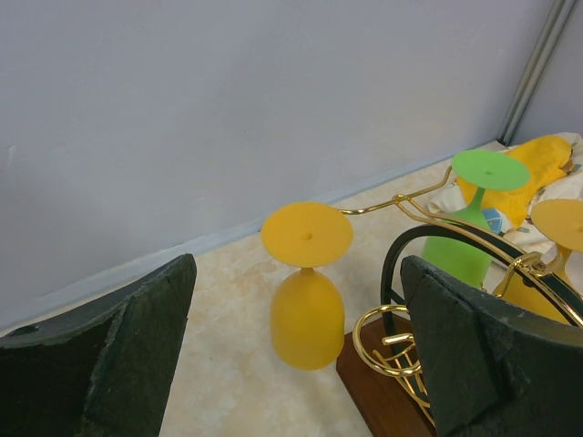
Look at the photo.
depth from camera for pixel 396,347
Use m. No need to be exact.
0.44m

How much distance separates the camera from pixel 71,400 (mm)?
70mm

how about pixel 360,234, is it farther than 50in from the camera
no

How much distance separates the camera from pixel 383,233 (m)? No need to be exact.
0.64m

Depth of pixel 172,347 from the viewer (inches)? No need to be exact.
5in

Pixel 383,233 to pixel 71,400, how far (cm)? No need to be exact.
61cm

